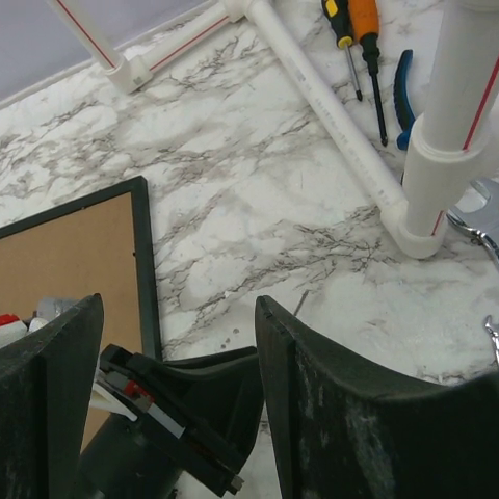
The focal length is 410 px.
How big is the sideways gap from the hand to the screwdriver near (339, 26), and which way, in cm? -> right 16 cm
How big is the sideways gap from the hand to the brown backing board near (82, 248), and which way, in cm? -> left 13 cm
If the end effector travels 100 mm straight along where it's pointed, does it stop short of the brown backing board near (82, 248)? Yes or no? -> yes
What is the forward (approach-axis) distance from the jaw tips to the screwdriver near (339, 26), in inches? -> around 15 in
